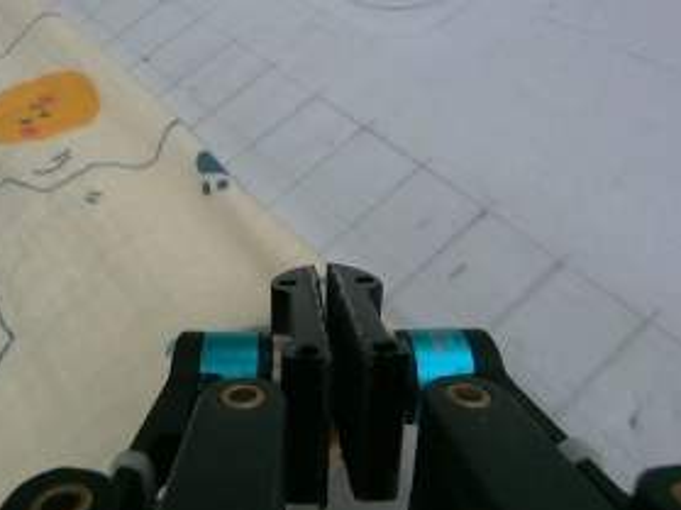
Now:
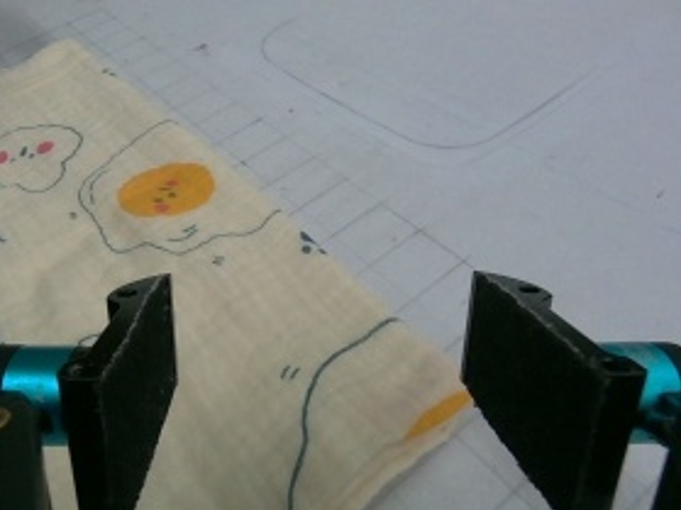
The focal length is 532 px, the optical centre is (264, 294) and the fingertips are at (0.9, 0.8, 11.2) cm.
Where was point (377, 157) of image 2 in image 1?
[314, 31]
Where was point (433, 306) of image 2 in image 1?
[378, 233]
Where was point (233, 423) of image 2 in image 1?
[102, 417]
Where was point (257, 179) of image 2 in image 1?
[161, 78]
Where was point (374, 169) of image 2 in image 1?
[310, 48]
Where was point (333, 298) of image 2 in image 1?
[234, 243]
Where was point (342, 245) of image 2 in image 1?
[263, 157]
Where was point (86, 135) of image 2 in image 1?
out of view
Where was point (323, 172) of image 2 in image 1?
[244, 59]
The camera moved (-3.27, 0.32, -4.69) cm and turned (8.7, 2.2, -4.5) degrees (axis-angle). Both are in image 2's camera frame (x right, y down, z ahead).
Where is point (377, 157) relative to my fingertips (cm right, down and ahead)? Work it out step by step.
Match in image 1: (314, 31)
Lens distortion: small
Without the rotation = (314, 31) rotated by (-8.7, -2.2, 4.5) degrees = (307, 129)
Disparity in x = 307 − 377 = -70 px
Pixels from centre = 307 − 264 = 43 px
Depth = (focal length × move right − pixels from centre × move ahead) ÷ disparity = (532 × (-3.27) − 43 × (-4.69)) ÷ (-70) = (-1739.64 − (-201.67)) ÷ (-70) = -1537.97 ÷ (-70) = 22.0 cm
Right of the camera = (x − centre x) × depth ÷ focal length = (377 − 264) × 22.0 ÷ 532 = 4.7 cm
Down from the camera = (y − centre y) × depth ÷ focal length = (157 − 294) × 22.0 ÷ 532 = -5.7 cm
Offset = (right, down, depth) − fingertips = (4.7, -5.7, 22.0) − (0.9, 0.8, 11.2) = (3.8, -6.5, 10.8) cm
Would the fingertips close on that exact spot? no
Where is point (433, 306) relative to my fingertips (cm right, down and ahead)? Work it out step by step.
Match in image 1: (378, 233)
Lens distortion: small
Without the rotation = (378, 233) rotated by (-8.7, -2.2, 4.5) degrees = (358, 322)
Disparity in x = 358 − 433 = -75 px
Pixels from centre = 358 − 264 = 94 px
Depth = (focal length × move right − pixels from centre × move ahead) ÷ disparity = (532 × (-3.27) − 94 × (-4.69)) ÷ (-75) = (-1739.64 − (-440.86)) ÷ (-75) = -1298.78 ÷ (-75) = 17.3 cm
Right of the camera = (x − centre x) × depth ÷ focal length = (433 − 264) × 17.3 ÷ 532 = 5.5 cm
Down from the camera = (y − centre y) × depth ÷ focal length = (306 − 294) × 17.3 ÷ 532 = 0.4 cm
Offset = (right, down, depth) − fingertips = (5.5, 0.4, 17.3) − (0.9, 0.8, 11.2) = (4.6, -0.4, 6.1) cm
Would the fingertips close on that exact spot? no
